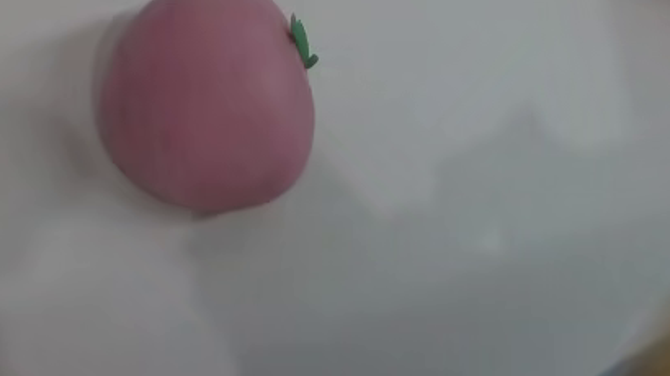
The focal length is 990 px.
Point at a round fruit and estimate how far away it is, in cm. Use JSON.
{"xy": [209, 94], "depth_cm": 24.6}
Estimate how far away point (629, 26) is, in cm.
36.5
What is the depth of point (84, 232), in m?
0.273
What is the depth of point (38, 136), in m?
0.279
